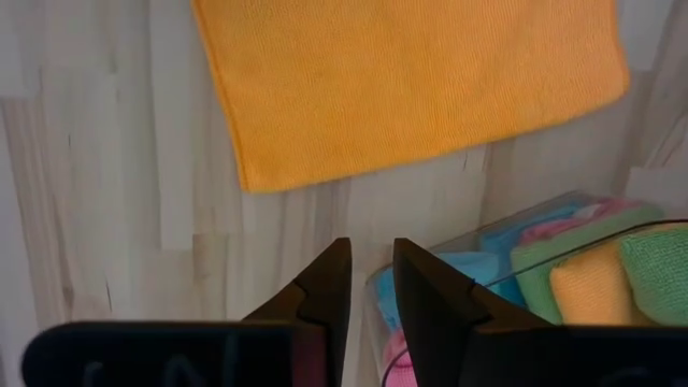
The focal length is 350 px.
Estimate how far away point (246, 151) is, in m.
0.25
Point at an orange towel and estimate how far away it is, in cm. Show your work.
Pixel: (369, 85)
Edges: (219, 95), (620, 95)
Span in the image = 620 - 219 = 401 px
Physical span ≈ 30.6 cm
Distance = focal length × physical span / span in the image = 350 × 30.6 / 401 = 26.7 cm
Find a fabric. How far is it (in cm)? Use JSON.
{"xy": [498, 242], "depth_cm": 27.6}
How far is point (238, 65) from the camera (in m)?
0.24
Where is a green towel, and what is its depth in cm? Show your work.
Pixel: (656, 248)
Edges: (654, 231), (654, 319)
Span in the image = 319 - 231 = 88 px
Physical span ≈ 5.0 cm
Distance = focal length × physical span / span in the image = 350 × 5.0 / 88 = 19.9 cm
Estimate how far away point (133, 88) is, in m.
0.23
